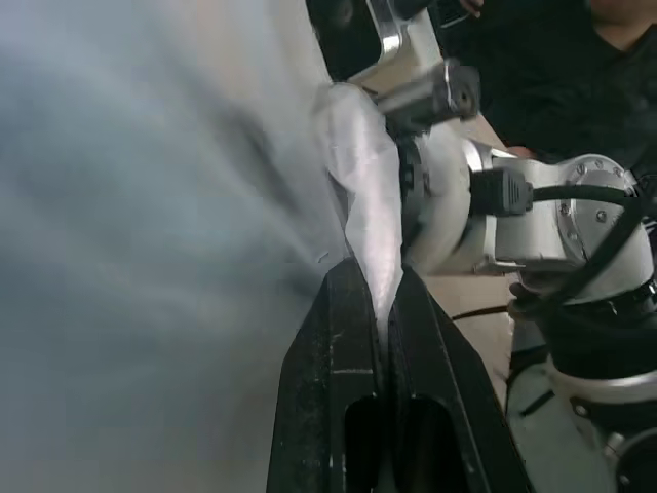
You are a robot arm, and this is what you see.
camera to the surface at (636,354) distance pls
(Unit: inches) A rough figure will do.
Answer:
~8 in
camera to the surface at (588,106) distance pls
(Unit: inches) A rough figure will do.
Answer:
~34 in
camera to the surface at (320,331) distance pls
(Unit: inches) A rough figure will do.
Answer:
~3 in
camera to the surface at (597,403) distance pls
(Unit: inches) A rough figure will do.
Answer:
~8 in
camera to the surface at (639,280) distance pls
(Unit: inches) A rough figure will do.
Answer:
~7 in
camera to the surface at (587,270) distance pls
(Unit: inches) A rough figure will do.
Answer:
~7 in
